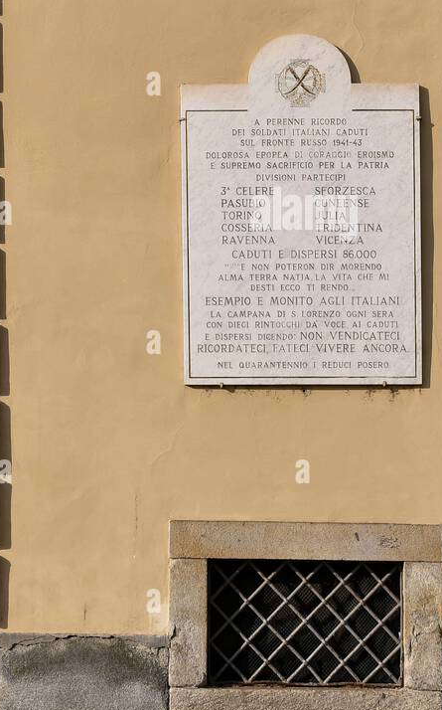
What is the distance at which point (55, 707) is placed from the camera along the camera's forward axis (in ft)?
27.5

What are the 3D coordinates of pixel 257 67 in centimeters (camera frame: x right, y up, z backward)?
(21, 166, -829)

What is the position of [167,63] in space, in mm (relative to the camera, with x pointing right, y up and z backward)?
(-313, 1689, -8354)

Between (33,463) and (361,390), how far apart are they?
193 centimetres

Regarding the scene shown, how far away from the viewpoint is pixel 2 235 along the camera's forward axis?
8.43 metres

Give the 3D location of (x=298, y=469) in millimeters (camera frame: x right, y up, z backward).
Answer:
(445, -656, -8361)

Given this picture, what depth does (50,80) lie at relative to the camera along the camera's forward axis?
331 inches

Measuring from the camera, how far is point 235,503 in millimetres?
8394

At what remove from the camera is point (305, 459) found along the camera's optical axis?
835cm

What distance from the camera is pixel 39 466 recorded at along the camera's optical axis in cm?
844

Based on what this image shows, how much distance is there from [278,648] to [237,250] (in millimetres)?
2309

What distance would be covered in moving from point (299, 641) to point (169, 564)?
2.90 feet

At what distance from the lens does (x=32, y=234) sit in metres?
8.42

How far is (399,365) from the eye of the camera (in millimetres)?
8273

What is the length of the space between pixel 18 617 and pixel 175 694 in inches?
39.3

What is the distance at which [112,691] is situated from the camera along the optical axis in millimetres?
8384

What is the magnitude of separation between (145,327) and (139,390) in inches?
14.2

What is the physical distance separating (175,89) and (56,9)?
837mm
